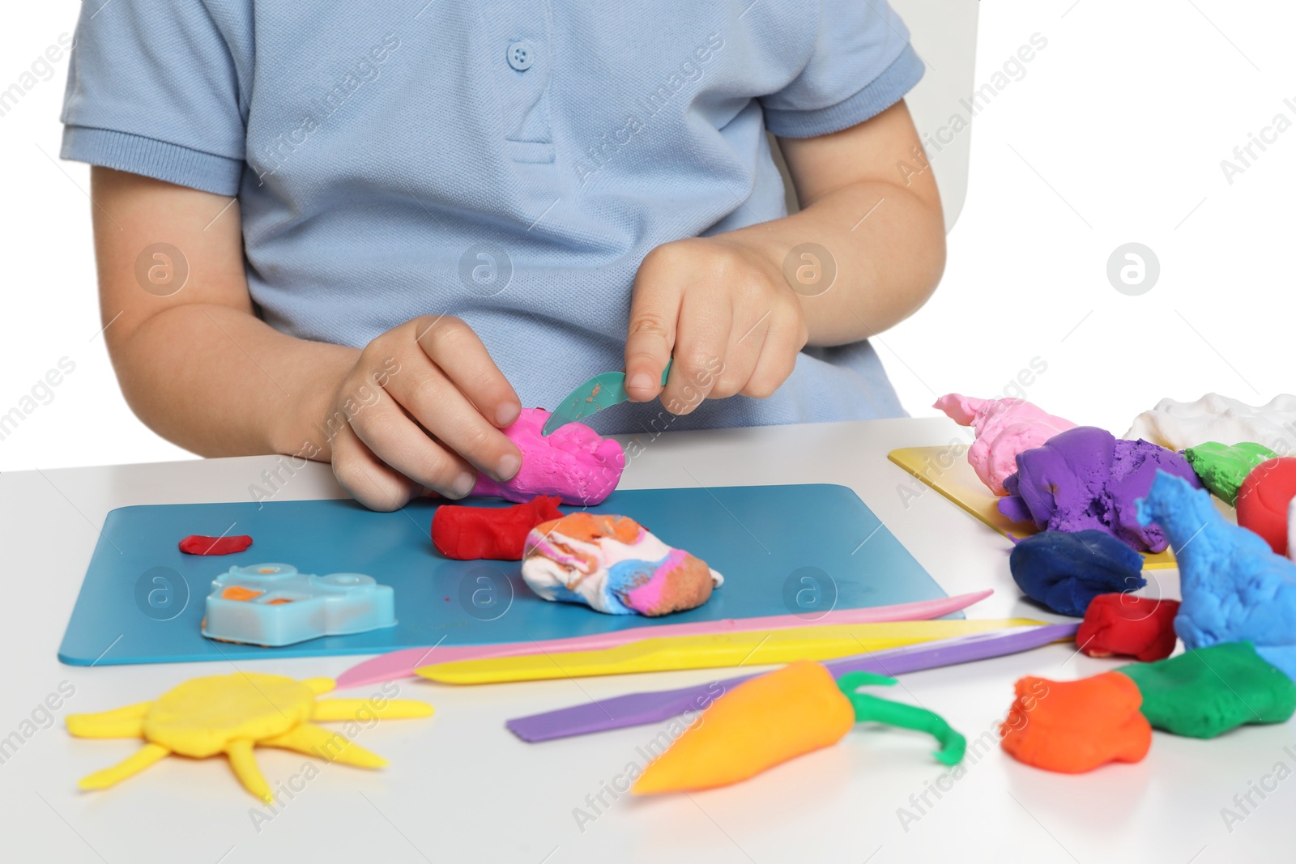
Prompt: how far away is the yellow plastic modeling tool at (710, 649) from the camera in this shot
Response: The yellow plastic modeling tool at (710, 649) has a depth from the camera of 17 inches.

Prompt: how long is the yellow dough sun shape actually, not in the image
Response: End to end, the yellow dough sun shape spans about 3 inches.

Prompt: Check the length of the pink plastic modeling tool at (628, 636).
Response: The actual length of the pink plastic modeling tool at (628, 636) is close to 6 inches.

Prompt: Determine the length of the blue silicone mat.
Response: The longest measurement of the blue silicone mat is around 9 inches.

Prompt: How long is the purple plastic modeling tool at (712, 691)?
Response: The maximum extent of the purple plastic modeling tool at (712, 691) is roughly 5 inches.

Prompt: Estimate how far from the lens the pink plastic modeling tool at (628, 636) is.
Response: The camera sees the pink plastic modeling tool at (628, 636) at a depth of 18 inches.

